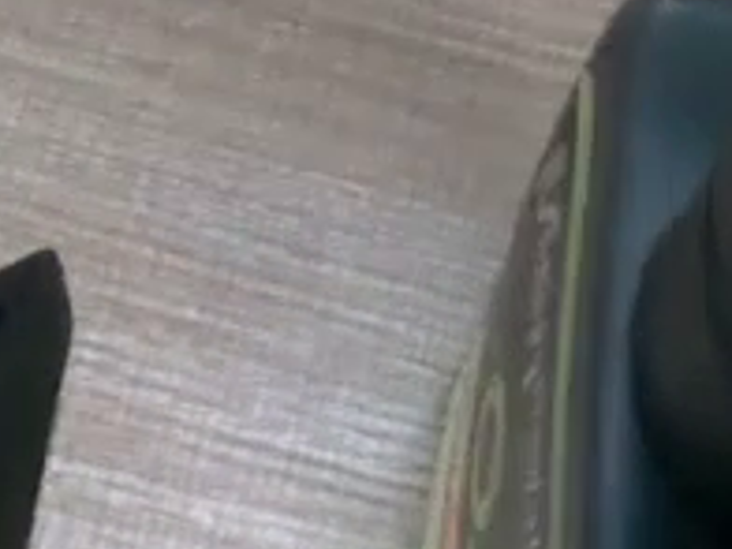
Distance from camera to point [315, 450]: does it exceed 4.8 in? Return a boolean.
True

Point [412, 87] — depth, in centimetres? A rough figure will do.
19 cm.

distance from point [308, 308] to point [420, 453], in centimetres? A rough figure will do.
3 cm.

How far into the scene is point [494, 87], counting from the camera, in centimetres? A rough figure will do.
19 cm.

